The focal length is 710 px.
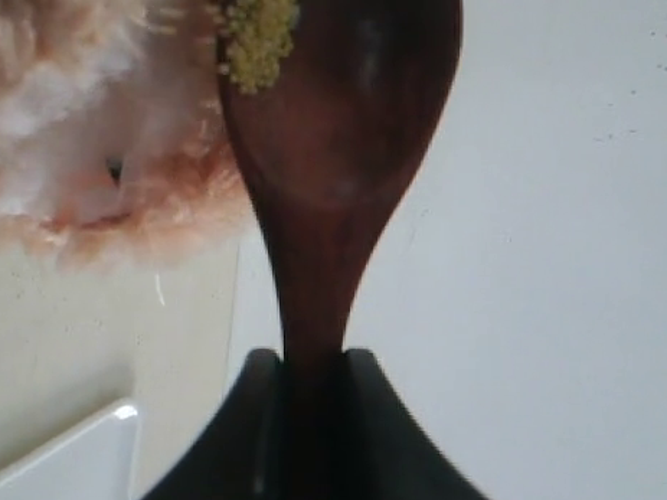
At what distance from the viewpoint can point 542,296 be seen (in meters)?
0.506

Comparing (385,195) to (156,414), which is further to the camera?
(156,414)

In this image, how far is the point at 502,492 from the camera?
22.65 inches

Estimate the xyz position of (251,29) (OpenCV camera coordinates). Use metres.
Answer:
(-0.011, -0.031, 0.097)

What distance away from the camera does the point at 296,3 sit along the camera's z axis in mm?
98

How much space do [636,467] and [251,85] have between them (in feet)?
1.654

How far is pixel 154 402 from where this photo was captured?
1.847 ft

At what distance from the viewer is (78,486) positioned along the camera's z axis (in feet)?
1.644

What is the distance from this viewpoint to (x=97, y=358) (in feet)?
1.558

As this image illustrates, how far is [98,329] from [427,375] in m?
0.256

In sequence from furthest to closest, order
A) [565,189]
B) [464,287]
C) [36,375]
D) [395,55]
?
[464,287] > [565,189] > [36,375] > [395,55]

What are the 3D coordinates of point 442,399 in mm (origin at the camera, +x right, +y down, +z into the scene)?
(86, 118, 573)

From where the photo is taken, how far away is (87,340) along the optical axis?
45.9cm

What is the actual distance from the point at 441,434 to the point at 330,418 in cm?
50.4

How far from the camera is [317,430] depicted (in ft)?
0.350

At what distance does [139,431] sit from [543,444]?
0.301 m

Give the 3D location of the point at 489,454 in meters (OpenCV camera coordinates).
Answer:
(0.121, 0.159, 0.569)

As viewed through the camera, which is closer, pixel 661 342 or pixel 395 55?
pixel 395 55

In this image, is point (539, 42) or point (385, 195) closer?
point (385, 195)

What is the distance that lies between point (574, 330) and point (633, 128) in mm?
145

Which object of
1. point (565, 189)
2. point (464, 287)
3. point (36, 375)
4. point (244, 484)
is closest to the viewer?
point (244, 484)

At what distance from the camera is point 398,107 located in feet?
0.344
